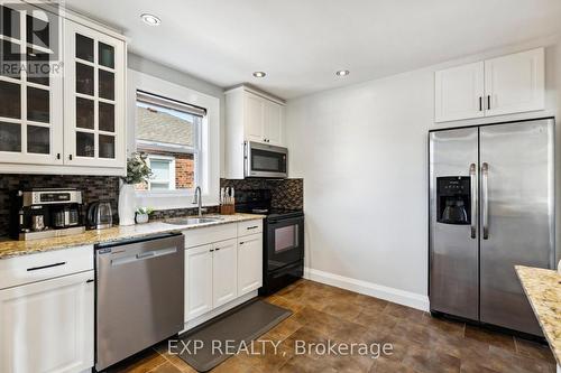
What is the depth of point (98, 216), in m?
2.16
